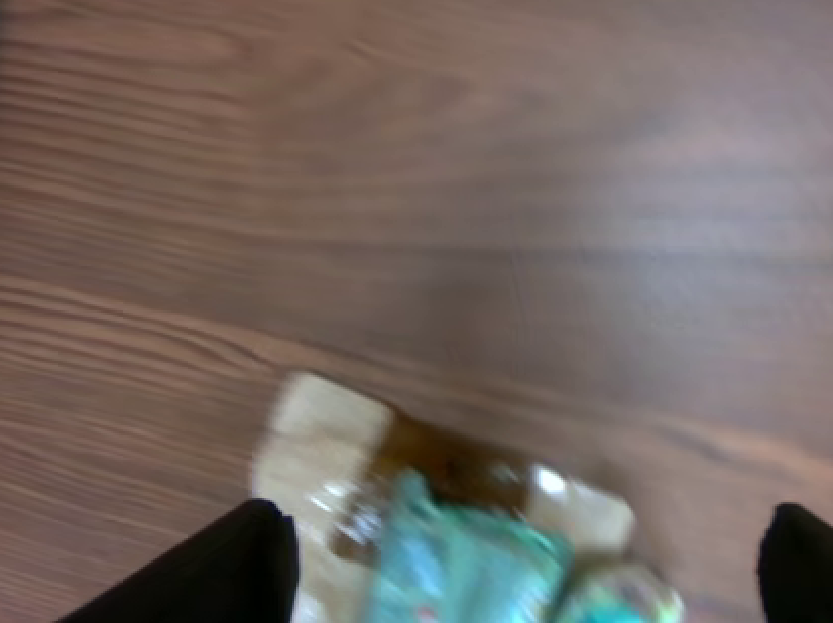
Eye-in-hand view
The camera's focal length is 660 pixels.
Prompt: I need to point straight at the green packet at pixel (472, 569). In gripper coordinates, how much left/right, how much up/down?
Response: Move 1.5 centimeters to the left and 12.7 centimeters down.

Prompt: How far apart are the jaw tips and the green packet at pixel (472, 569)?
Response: About 16.8 centimeters straight-line.

